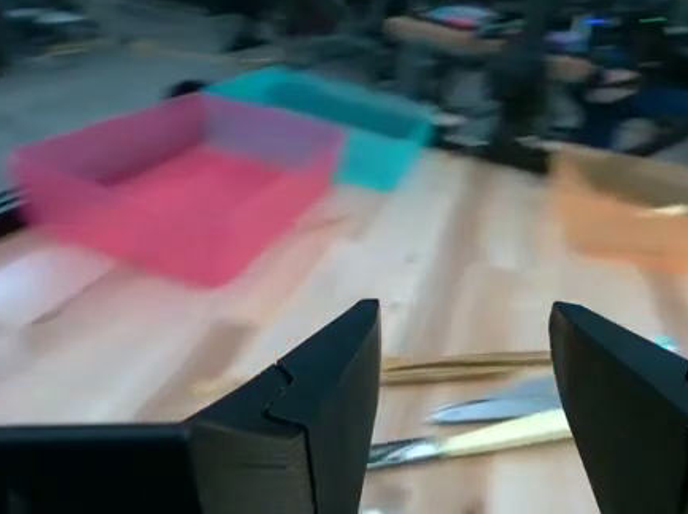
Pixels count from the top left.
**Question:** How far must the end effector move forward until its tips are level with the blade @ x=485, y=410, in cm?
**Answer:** 17.4 cm

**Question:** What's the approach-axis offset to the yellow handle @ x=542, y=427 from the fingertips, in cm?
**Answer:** 15.7 cm

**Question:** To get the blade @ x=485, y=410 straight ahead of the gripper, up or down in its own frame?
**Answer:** Down

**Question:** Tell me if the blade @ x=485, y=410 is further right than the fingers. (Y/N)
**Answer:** Y

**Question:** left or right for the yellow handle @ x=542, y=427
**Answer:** Right

